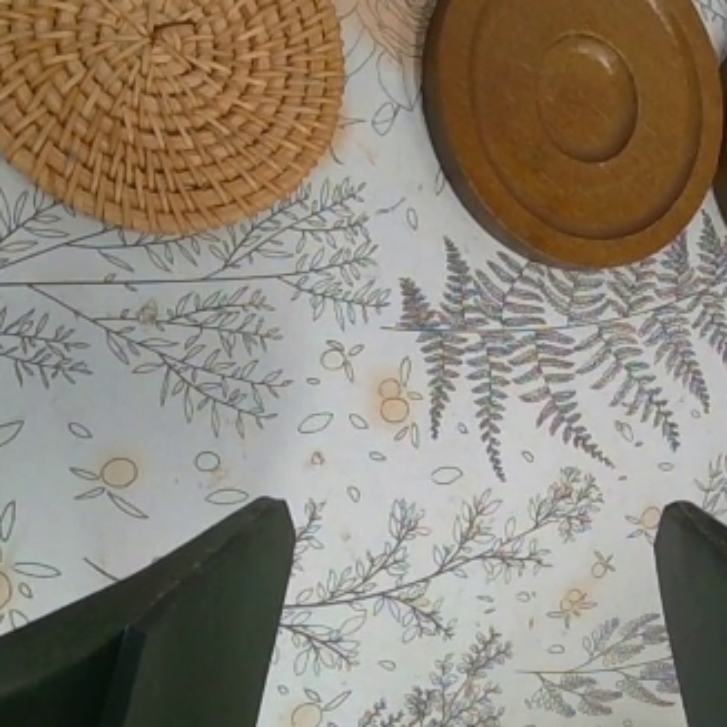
Based on this wrist cam shot, is the tan woven coaster @ (134,23) left of where the TCP is now?
[1] No [2] Yes
Answer: 2
I need the approach-axis distance from the fingertips to the tan woven coaster @ (134,23).
[1] 240 mm [2] 129 mm
Answer: 2
